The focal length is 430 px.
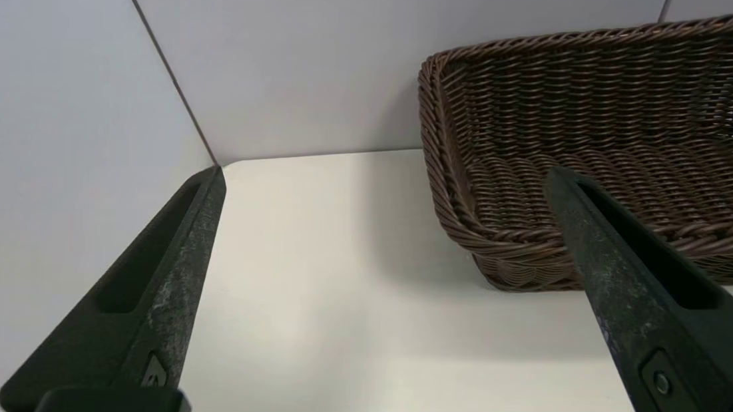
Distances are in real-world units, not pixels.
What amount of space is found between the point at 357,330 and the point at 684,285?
0.243 metres

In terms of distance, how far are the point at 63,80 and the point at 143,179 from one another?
98mm

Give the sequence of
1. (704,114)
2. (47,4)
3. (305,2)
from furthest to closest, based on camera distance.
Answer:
(704,114), (305,2), (47,4)

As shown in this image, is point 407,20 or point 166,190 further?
point 166,190

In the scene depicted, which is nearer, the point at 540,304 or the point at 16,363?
the point at 16,363

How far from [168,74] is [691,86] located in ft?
1.430

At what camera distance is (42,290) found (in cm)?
24.2

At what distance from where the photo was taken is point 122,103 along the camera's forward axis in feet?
1.030

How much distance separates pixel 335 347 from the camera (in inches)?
11.75

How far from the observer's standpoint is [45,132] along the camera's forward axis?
24.6 centimetres

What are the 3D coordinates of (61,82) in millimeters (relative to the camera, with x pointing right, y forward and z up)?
(-193, 258, 78)

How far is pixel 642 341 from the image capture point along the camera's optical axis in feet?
0.267

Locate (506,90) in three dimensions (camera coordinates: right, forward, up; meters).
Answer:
(0.114, 0.352, 0.095)

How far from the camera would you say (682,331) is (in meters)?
0.071

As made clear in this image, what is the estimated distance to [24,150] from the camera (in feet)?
0.761

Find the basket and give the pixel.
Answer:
(603, 140)

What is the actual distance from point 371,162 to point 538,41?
0.178 metres

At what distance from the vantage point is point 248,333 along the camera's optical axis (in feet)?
1.028
